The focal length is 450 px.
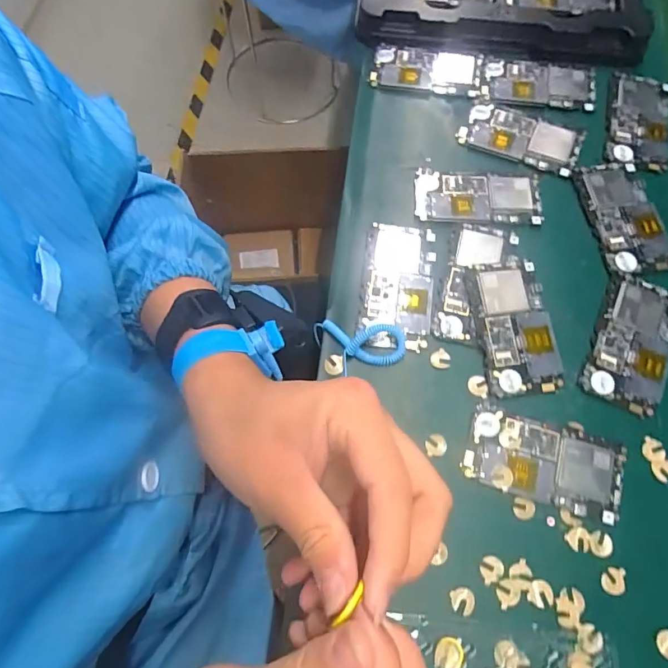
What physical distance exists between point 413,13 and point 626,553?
0.58 meters

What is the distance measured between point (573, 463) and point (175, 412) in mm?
319

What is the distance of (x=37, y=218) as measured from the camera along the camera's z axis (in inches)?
9.11

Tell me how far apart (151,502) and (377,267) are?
0.27 metres

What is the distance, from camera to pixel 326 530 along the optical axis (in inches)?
7.67

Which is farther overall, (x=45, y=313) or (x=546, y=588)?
(x=546, y=588)

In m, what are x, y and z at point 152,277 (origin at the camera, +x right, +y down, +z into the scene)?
(-0.126, -0.040, 0.315)

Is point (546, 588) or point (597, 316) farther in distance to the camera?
point (597, 316)

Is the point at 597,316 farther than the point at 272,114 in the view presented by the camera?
No

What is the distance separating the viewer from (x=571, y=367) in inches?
15.61

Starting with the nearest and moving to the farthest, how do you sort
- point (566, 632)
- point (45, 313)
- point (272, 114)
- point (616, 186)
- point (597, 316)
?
1. point (45, 313)
2. point (566, 632)
3. point (597, 316)
4. point (616, 186)
5. point (272, 114)

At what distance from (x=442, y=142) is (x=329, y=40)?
798mm

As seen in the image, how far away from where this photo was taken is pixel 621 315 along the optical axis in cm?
41.0

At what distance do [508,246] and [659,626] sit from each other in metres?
0.33

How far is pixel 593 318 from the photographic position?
1.350ft

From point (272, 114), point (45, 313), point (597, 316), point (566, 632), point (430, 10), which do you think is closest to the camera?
point (45, 313)

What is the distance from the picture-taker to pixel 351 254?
0.44 m

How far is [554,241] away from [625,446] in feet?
0.65

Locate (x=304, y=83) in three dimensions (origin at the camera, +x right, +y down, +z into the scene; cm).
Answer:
(-9.5, -80.4, 143.5)

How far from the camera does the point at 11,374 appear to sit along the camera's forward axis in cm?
20.9

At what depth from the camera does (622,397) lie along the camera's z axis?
1.271ft

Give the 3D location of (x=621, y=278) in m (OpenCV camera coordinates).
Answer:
(0.274, -0.053, 0.424)

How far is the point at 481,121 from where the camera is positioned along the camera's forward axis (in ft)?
1.61
